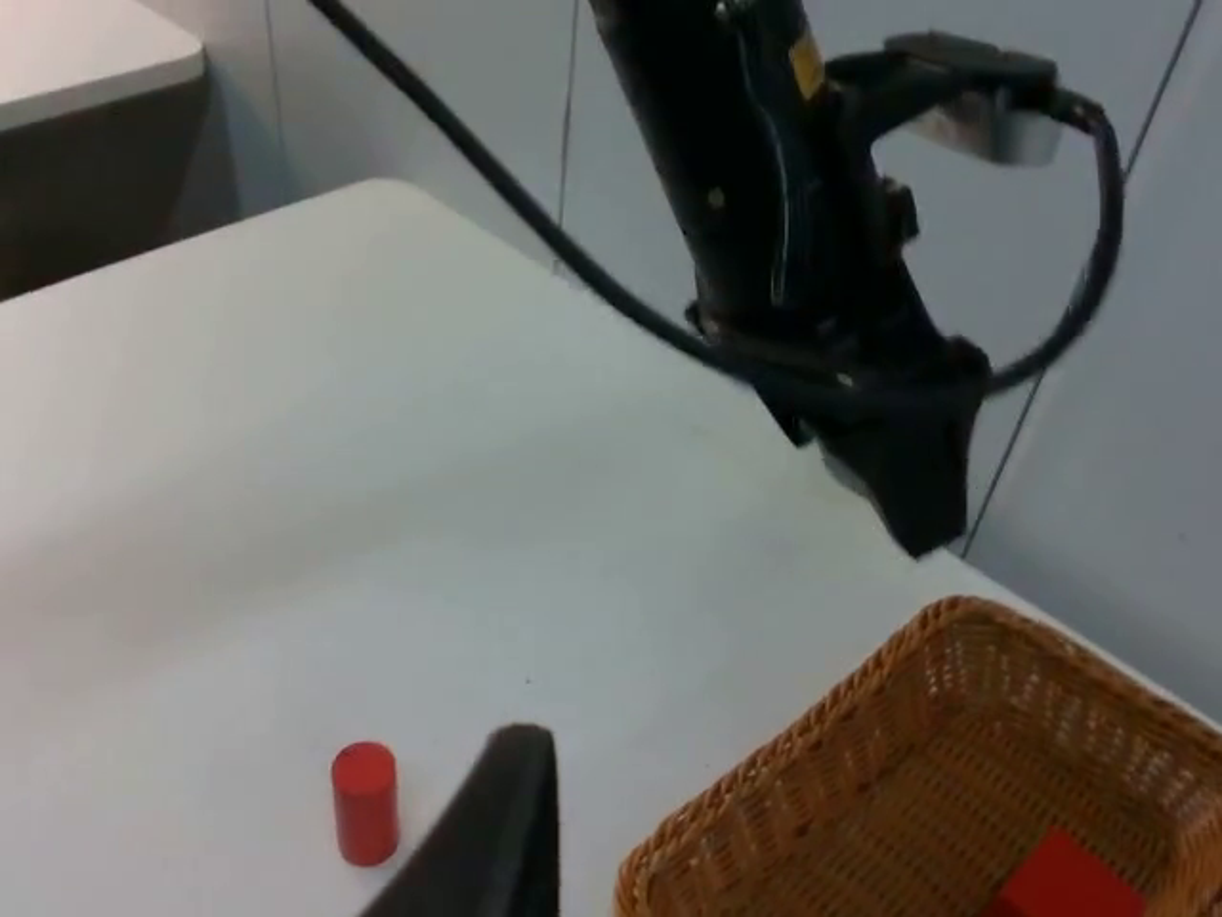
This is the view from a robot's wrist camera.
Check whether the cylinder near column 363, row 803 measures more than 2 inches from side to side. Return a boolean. false
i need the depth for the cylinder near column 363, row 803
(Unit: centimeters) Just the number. 51.7
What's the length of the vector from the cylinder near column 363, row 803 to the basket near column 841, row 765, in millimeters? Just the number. 233
